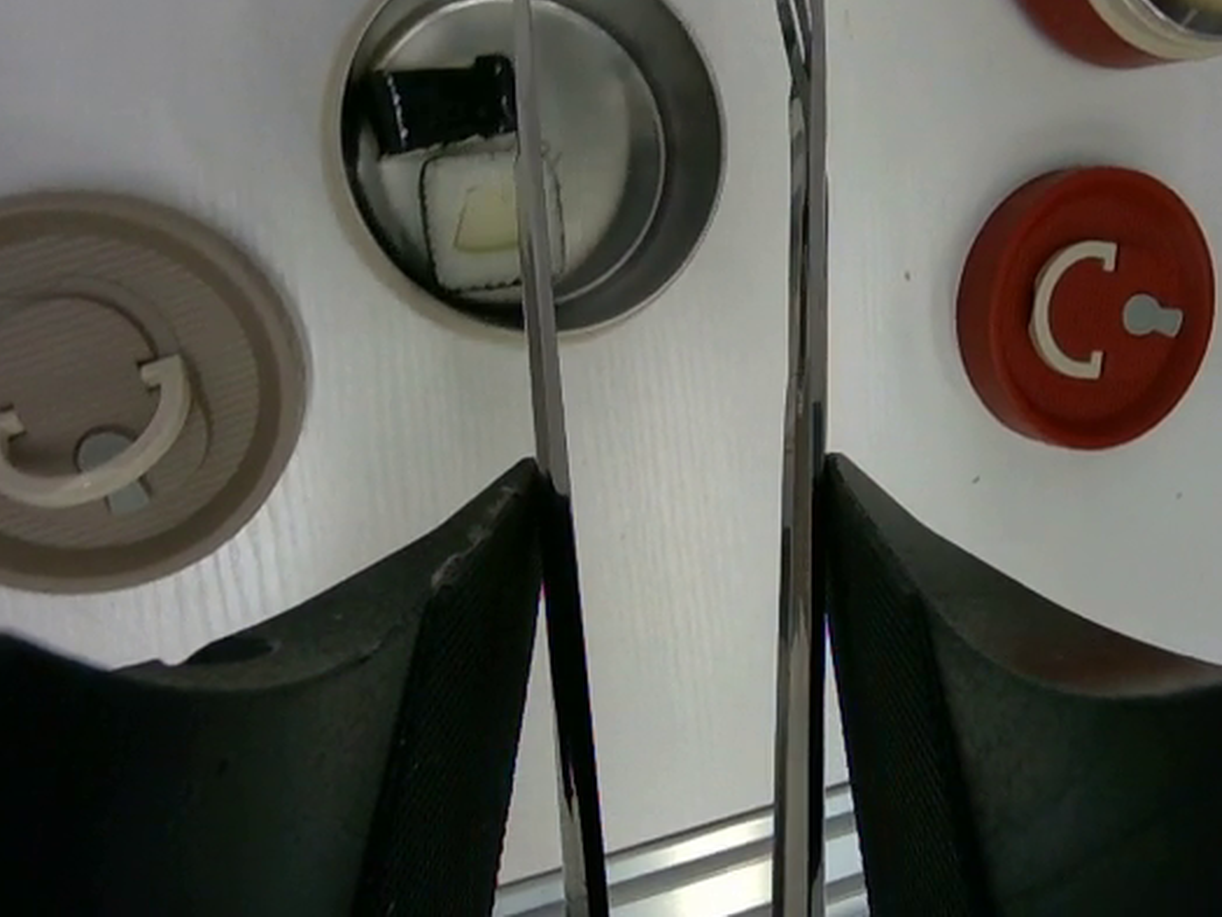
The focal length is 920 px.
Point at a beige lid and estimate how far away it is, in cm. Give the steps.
Pixel: (115, 358)
Endpoints: (115, 197), (115, 586)
Span in the image = 586 − 197 = 389 px
Real span ≈ 11.3 cm
Depth = focal length × real span ÷ span in the image = 920 × 11.3 ÷ 389 = 26.7 cm
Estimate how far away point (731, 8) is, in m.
0.32
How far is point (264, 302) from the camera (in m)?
0.27
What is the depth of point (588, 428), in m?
0.32
